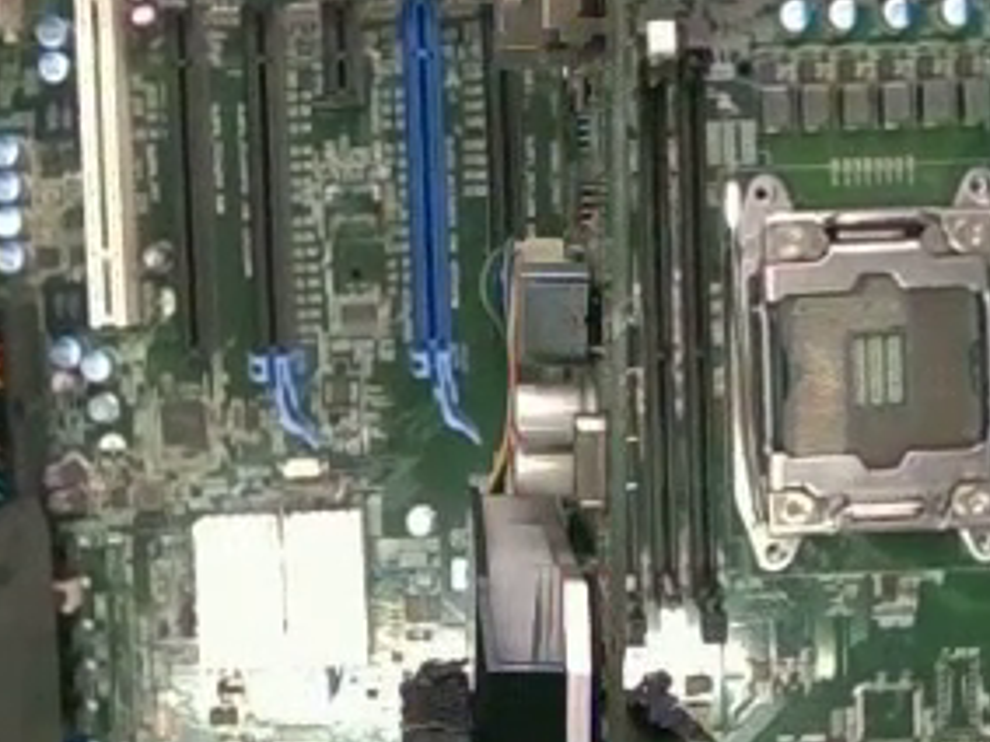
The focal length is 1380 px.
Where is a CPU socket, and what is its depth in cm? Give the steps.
Position in the image: (872, 316)
Opposite edges: (875, 213), (881, 531)
Size in the image = sqrt((881 - 875)**2 + (531 - 213)**2) = 318 px
Real size ~ 8.3 cm
Distance = focal length * real size / size in the image = 1380 * 8.3 / 318 = 36.0 cm
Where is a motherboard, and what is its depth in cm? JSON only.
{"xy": [848, 194], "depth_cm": 35.7}
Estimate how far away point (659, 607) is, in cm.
35.6
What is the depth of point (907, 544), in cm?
36.2
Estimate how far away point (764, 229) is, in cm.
35.7
